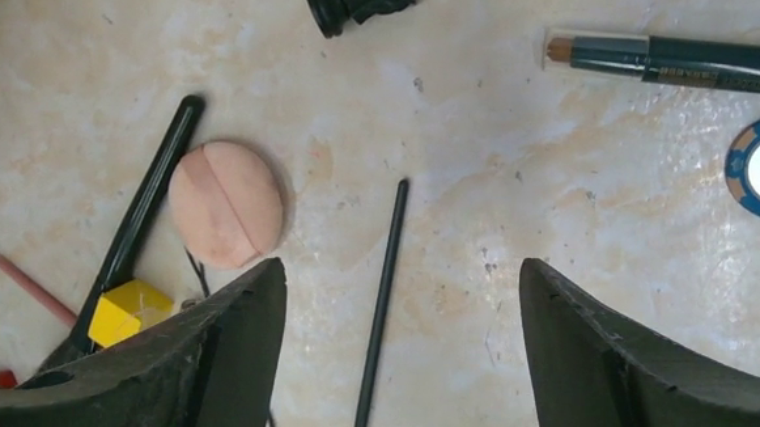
How far does the TCP still need to travel forward to reach the level of the thin pink stick seen at (11,270)? Give it in meters.

0.088

Left or right of the claw is the thin pink stick seen at (11,270)?

left

